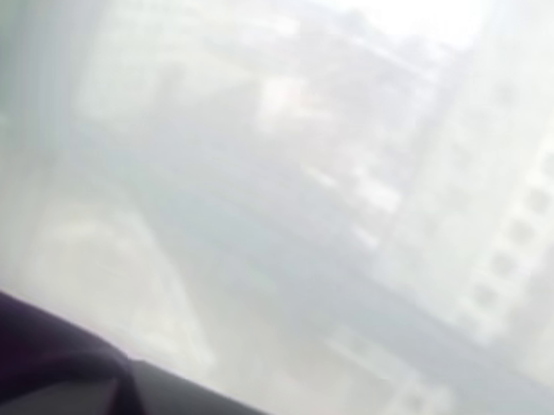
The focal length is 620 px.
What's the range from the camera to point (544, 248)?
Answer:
The camera is 75.2 centimetres from point (544, 248).
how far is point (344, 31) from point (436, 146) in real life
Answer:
roughly 19.0 centimetres
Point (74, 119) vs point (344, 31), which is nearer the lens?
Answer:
Point (344, 31), it seems.
